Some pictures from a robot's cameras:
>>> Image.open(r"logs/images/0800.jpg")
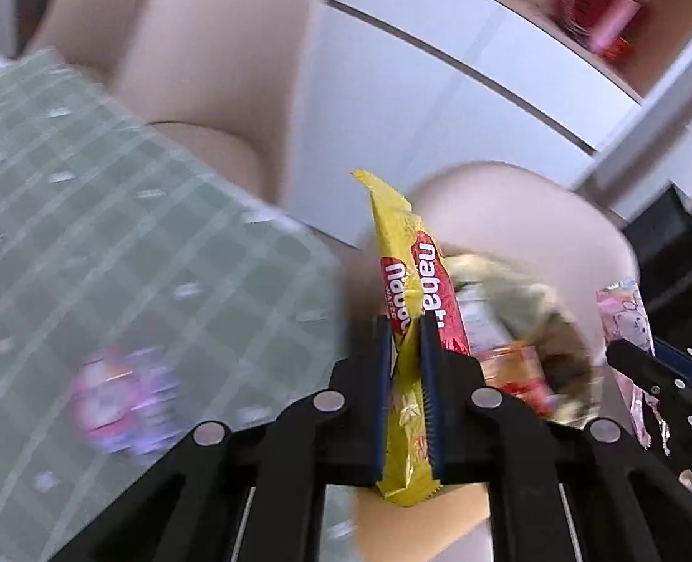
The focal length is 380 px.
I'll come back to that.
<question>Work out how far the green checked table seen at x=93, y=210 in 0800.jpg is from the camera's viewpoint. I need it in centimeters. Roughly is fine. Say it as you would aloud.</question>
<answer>Twenty-nine centimetres.</answer>
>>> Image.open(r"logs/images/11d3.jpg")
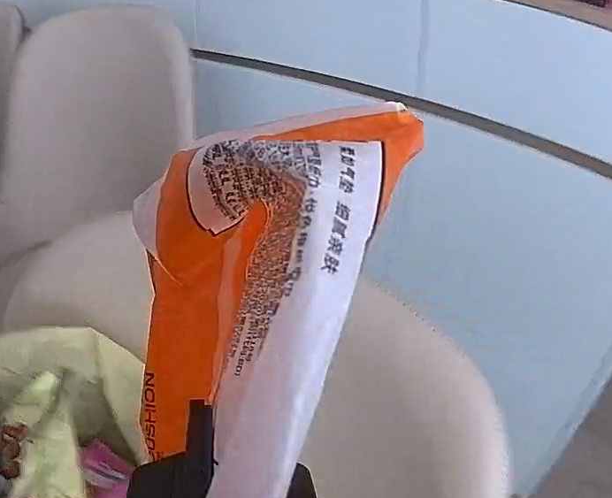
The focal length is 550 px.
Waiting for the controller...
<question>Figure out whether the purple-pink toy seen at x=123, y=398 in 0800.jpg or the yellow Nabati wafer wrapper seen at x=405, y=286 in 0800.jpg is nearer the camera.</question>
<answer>The yellow Nabati wafer wrapper.</answer>
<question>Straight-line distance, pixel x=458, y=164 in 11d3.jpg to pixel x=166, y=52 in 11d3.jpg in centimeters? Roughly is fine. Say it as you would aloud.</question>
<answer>Fifty centimetres.</answer>
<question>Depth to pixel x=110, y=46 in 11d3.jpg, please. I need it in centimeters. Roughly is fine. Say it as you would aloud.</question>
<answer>Eighty-six centimetres.</answer>
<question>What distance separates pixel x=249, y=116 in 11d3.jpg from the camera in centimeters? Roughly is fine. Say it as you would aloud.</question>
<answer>One hundred centimetres.</answer>
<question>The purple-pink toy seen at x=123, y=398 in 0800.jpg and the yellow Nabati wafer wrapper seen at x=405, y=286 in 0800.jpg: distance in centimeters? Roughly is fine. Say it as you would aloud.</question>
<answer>Nineteen centimetres.</answer>
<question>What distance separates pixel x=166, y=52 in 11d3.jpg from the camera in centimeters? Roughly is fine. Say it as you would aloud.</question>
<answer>Eighty-four centimetres.</answer>
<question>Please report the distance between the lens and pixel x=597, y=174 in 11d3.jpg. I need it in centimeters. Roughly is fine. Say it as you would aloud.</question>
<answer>Sixty-nine centimetres.</answer>
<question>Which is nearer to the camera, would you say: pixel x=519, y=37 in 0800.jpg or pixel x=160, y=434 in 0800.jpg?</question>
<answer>Pixel x=160, y=434 in 0800.jpg.</answer>
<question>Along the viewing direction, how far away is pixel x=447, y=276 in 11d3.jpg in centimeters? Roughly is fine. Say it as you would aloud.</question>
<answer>Ninety-two centimetres.</answer>
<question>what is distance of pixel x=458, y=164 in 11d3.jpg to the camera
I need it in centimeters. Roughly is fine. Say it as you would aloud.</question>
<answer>Eighty-one centimetres.</answer>
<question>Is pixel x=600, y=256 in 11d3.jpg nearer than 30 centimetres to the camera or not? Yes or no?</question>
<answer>No.</answer>
